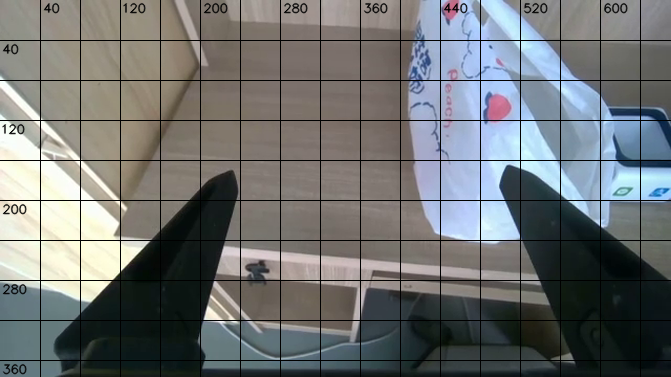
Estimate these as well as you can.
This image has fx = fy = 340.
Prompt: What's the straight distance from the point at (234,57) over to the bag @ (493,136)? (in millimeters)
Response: ~471 millimeters

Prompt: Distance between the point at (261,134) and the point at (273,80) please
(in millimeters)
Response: ~125 millimeters

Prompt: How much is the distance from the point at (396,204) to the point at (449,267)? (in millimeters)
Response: ~100 millimeters

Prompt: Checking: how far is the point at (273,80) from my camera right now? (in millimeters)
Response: ~580 millimeters

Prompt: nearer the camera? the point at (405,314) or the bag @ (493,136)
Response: The bag @ (493,136)

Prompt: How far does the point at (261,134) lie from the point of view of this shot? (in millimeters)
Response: ~512 millimeters

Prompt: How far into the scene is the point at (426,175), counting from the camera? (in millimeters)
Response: ~406 millimeters

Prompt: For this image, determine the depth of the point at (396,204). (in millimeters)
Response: ~447 millimeters

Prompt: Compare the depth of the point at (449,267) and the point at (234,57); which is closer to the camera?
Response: The point at (449,267)

